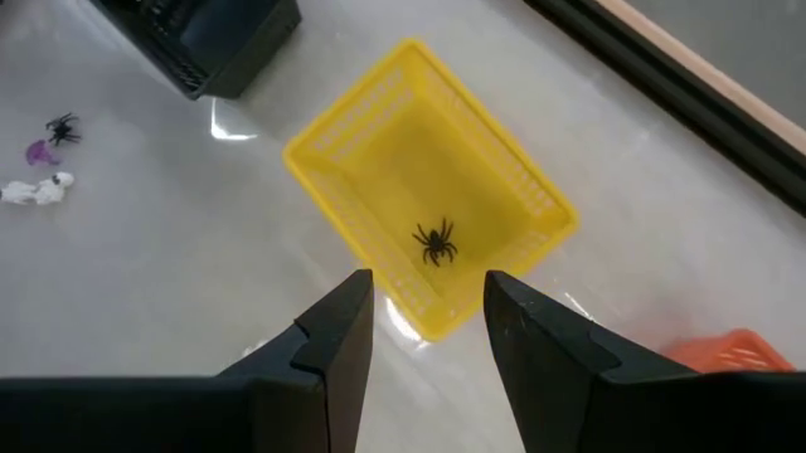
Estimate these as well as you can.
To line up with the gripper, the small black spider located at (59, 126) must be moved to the right in this image.
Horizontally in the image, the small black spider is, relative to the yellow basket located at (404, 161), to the left.
